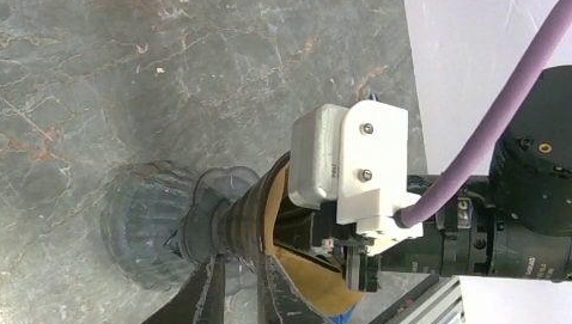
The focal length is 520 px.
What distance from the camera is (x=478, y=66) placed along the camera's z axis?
2.749 feet

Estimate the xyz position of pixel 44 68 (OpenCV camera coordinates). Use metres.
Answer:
(-0.180, -0.070, 0.377)

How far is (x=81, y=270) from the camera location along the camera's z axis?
384 mm

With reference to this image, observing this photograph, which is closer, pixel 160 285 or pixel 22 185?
pixel 22 185

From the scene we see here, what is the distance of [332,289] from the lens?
1.013 ft

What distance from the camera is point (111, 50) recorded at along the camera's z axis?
0.42 metres

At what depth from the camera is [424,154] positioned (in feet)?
2.82

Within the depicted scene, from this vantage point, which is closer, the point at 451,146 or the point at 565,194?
the point at 565,194

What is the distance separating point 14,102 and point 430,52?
2.213 ft

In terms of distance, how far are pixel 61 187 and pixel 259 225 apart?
0.18 metres

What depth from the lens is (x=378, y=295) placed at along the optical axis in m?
0.72

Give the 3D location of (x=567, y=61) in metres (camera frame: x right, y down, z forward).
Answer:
(0.393, -0.140, 0.765)

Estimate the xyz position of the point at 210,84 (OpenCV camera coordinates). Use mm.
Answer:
(-75, -75, 506)

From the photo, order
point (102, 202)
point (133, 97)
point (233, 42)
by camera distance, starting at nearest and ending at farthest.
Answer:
point (102, 202)
point (133, 97)
point (233, 42)

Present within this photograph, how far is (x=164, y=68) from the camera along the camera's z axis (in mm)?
464

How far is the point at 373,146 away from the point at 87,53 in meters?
0.28

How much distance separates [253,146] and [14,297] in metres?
0.28

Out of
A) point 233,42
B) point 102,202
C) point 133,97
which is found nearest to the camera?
point 102,202

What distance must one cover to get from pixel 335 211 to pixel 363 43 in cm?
55.1

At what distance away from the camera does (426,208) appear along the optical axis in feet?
0.67

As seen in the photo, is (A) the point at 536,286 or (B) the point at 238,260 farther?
(A) the point at 536,286

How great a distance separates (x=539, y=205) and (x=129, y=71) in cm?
33.0

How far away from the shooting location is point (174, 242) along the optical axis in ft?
1.48
